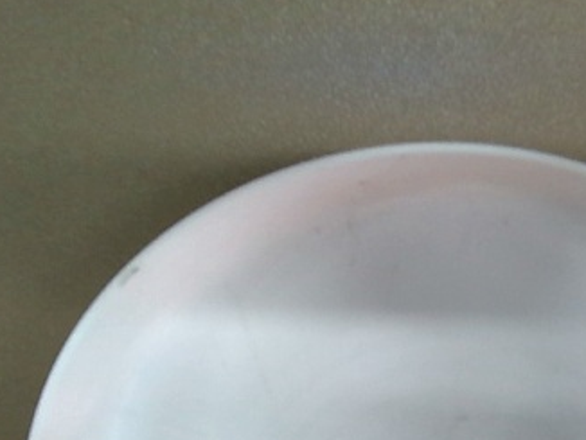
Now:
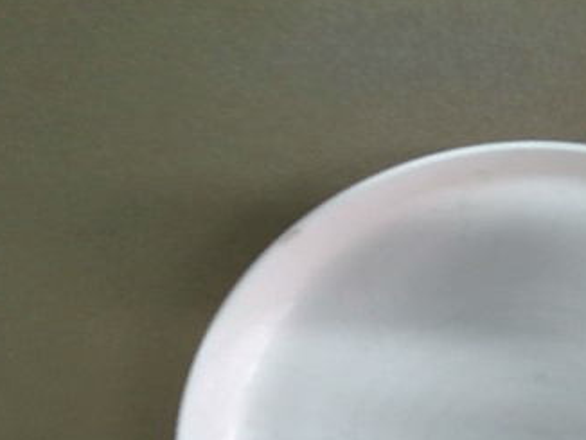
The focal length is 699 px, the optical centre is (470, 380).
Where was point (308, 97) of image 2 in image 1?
[165, 85]
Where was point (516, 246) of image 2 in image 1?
[427, 260]
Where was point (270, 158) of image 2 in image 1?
[127, 161]
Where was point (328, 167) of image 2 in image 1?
[197, 170]
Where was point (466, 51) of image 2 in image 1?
[353, 23]
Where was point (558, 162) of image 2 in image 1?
[463, 163]
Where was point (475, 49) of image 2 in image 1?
[364, 21]
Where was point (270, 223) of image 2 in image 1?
[135, 237]
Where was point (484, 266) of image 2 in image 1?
[390, 284]
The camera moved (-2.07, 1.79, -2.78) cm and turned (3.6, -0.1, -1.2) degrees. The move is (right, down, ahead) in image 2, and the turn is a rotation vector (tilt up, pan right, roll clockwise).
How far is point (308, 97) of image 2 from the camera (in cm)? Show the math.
Same point in image 1: (165, 85)
Lens distortion: small
Corrected for the turn = (165, 85) rotated by (-3.6, 0.1, 1.2) degrees = (179, 130)
Disparity in x = 179 - 308 = -129 px
Pixels from centre = 179 - 470 = -291 px
Depth = (focal length * move right - pixels from centre * move ahead) / disparity = (699 * (-2.07) - (-291) * (-2.78)) / (-129) = (-1446.93 - 808.98) / (-129) = -2255.91 / (-129) = 17.5 cm
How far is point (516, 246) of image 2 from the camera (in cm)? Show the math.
Same point in image 1: (427, 260)
Lens distortion: small
Corrected for the turn = (427, 260) rotated by (-3.6, 0.1, 1.2) degrees = (431, 304)
Disparity in x = 431 - 516 = -85 px
Pixels from centre = 431 - 470 = -39 px
Depth = (focal length * move right - pixels from centre * move ahead) / disparity = (699 * (-2.07) - (-39) * (-2.78)) / (-85) = (-1446.93 - 108.42) / (-85) = -1555.35 / (-85) = 18.3 cm
